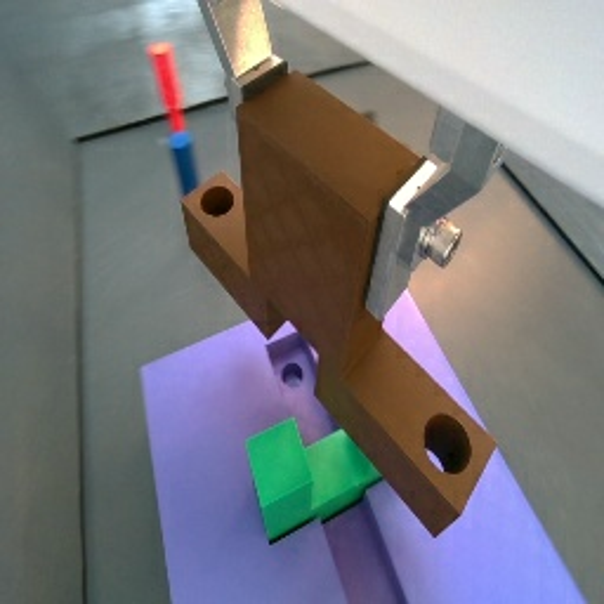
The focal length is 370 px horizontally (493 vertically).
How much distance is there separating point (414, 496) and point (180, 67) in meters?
0.556

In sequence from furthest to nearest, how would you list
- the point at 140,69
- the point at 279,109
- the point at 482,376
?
the point at 140,69 → the point at 482,376 → the point at 279,109

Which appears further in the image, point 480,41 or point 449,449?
point 449,449

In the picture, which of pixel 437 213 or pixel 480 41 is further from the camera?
pixel 437 213

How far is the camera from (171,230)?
1.459ft

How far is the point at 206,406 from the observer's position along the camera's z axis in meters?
0.279

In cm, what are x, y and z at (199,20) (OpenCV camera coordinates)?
(-14.3, -31.9, 54.7)

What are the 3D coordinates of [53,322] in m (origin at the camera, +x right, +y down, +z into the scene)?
(-0.233, 0.013, 0.353)

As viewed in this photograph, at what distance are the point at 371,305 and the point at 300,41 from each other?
0.549 meters

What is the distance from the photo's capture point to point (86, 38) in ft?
1.662

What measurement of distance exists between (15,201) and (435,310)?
0.450 m

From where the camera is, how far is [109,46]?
1.694 ft

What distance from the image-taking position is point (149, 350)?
367mm

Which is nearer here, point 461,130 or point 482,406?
point 461,130

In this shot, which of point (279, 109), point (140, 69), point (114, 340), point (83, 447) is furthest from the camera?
point (140, 69)

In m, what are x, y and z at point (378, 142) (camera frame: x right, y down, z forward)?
(0.029, -0.042, 0.128)

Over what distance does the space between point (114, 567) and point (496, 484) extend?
0.925 feet

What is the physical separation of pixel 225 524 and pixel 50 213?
1.138 feet

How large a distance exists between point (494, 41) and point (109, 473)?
34.4 cm

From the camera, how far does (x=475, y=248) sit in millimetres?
423

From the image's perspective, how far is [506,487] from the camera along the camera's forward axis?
0.818 ft

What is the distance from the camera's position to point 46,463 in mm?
286

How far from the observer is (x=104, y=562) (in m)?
0.279
